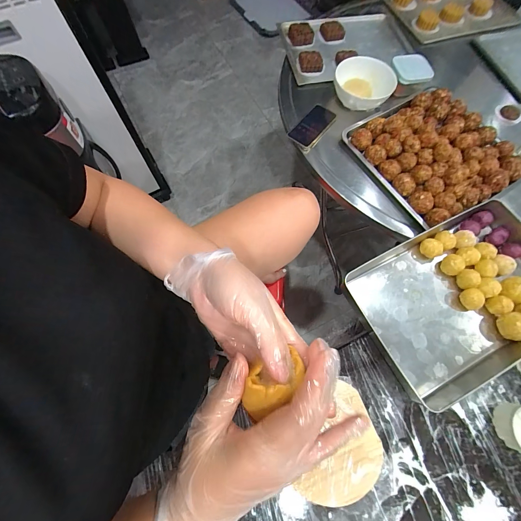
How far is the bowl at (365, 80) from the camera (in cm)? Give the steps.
Edges: (333, 83), (397, 83)
Physical size ≈ 19.2 cm
Size in the image = 397 - 333 = 64 px
Focal length ≈ 260 px
Depth = focal length · physical size / size in the image = 260 · 19.2 / 64 = 78.0 cm
